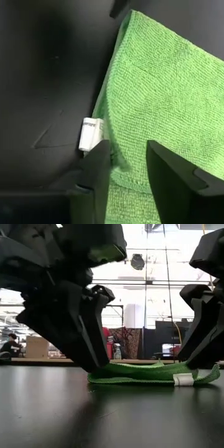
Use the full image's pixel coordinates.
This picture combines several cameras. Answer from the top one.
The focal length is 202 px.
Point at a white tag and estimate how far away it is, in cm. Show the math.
Pixel: (89, 135)
Edges: (80, 134), (102, 137)
Span in the image = √((102 − 80)² + (137 − 134)²) = 22 px
Physical span ≈ 1.4 cm
Depth = focal length × physical span / span in the image = 202 × 1.4 / 22 = 12.9 cm
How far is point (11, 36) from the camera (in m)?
0.133
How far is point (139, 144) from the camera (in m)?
0.137
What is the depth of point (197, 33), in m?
0.212
